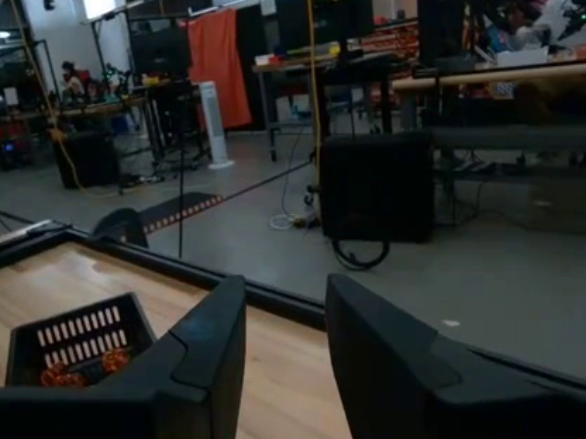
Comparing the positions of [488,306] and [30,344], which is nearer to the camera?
[30,344]

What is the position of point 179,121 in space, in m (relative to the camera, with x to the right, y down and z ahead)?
(-1.118, -0.959, 4.385)

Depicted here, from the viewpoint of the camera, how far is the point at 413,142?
2.347 m

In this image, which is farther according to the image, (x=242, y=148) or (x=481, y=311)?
(x=242, y=148)

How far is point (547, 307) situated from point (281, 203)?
1898 millimetres

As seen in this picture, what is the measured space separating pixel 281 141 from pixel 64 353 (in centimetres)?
493.1

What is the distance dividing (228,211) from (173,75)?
1820mm

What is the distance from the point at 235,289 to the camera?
0.095m

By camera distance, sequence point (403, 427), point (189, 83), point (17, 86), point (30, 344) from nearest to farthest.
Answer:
1. point (403, 427)
2. point (30, 344)
3. point (189, 83)
4. point (17, 86)

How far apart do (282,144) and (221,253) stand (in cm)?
268.7

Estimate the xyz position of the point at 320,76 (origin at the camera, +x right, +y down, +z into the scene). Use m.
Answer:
(0.157, -0.867, 2.806)

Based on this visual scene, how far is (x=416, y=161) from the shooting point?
2360 millimetres

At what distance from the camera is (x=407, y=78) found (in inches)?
111.65

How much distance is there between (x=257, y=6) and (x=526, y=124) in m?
3.160

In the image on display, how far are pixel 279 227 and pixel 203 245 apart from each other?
1.627ft

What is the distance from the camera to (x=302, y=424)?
32.5 centimetres

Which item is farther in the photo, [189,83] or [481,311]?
[189,83]

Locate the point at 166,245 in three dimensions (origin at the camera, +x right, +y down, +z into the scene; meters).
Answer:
(-0.806, 0.166, 2.842)

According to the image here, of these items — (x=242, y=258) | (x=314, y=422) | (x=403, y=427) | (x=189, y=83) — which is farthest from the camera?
(x=189, y=83)

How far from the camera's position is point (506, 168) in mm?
2812

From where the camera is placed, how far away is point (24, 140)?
509.3 centimetres

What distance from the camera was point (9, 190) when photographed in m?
4.481

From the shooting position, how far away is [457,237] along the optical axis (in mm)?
2449
